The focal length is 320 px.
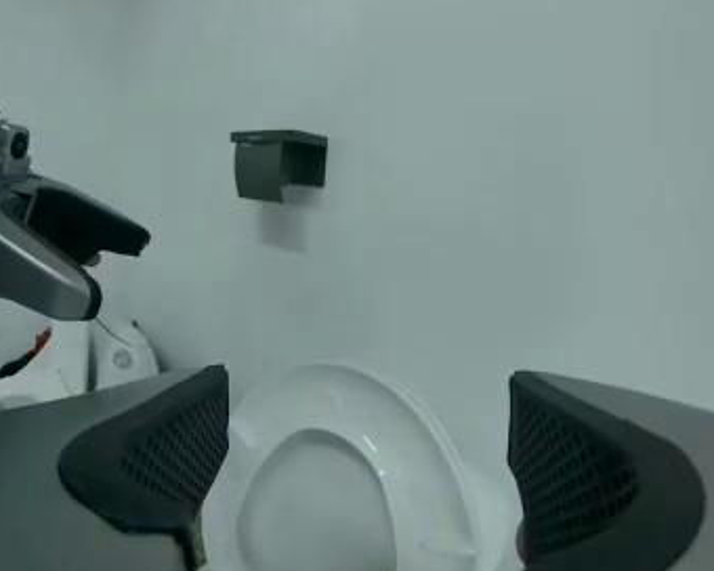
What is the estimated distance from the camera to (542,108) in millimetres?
377

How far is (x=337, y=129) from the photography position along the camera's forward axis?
0.558 m

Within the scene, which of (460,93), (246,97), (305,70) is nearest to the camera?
(460,93)

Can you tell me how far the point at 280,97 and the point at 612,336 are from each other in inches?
30.61

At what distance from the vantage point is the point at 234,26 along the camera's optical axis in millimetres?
636

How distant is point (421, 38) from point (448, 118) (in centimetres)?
16.0

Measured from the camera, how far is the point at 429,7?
0.409 m

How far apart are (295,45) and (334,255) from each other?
0.475m

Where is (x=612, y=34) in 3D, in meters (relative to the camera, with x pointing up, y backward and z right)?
(0.351, -0.290, 0.382)

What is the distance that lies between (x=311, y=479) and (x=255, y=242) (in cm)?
53.2

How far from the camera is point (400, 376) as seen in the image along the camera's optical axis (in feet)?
2.002

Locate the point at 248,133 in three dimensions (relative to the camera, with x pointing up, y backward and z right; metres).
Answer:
(0.283, -0.538, -0.211)

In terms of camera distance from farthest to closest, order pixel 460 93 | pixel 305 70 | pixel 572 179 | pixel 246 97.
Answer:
1. pixel 246 97
2. pixel 305 70
3. pixel 460 93
4. pixel 572 179

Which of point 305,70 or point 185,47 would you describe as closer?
point 305,70

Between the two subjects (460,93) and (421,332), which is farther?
(421,332)

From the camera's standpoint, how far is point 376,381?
1.040 feet

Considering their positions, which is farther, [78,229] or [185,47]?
[185,47]

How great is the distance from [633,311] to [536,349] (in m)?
0.159

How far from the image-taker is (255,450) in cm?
39.2

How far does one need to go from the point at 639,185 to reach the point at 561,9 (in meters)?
0.298

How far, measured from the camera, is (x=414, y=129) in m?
0.484

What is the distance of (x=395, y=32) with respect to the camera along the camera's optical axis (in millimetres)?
451

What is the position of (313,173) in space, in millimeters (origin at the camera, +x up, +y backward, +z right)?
(221, -596, -87)
